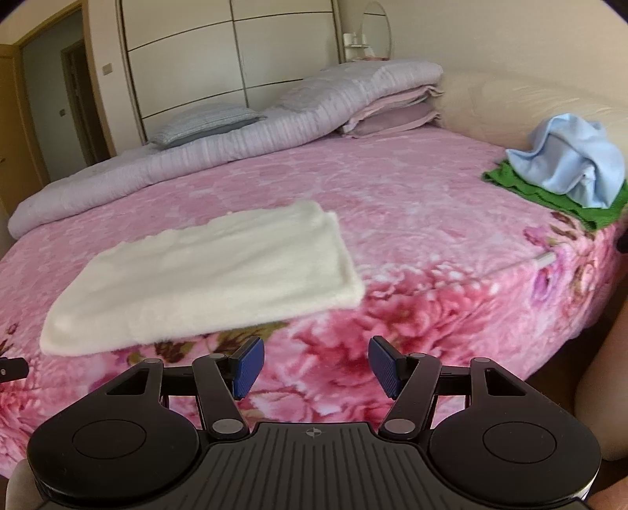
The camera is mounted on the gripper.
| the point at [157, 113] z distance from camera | 6 feet |
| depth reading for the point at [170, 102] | 6 feet |
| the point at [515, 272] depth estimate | 1 foot |
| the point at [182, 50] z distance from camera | 5 feet |
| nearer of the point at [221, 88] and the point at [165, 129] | the point at [165, 129] |
